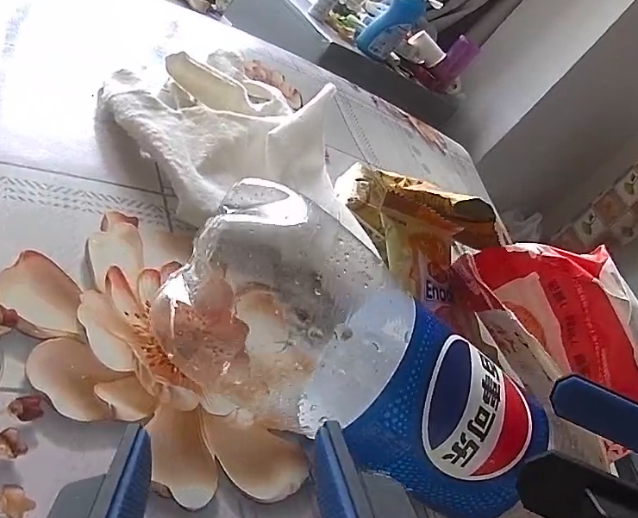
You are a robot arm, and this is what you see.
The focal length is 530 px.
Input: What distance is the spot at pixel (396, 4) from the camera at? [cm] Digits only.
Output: 104.9
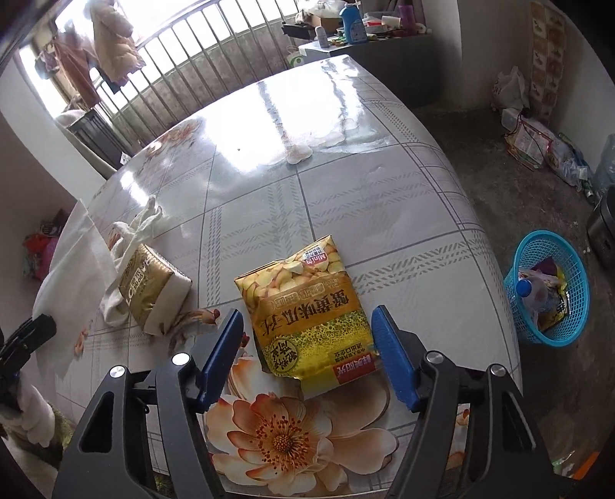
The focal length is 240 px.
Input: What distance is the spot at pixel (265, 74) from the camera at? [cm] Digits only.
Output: 178.0
